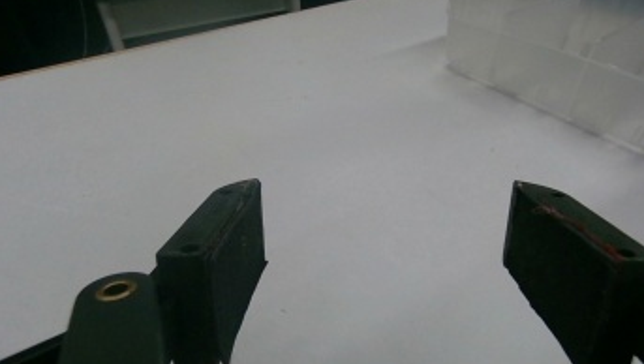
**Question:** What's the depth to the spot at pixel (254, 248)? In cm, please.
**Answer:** around 9.7 centimetres

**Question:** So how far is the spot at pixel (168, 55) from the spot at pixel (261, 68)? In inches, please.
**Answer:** around 4.0 inches

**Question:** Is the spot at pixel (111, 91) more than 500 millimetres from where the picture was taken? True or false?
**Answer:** false

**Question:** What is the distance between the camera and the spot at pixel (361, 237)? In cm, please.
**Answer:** around 22.4 centimetres

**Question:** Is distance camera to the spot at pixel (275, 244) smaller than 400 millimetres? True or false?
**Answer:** true

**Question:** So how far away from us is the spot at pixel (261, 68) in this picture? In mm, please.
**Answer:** around 387 millimetres

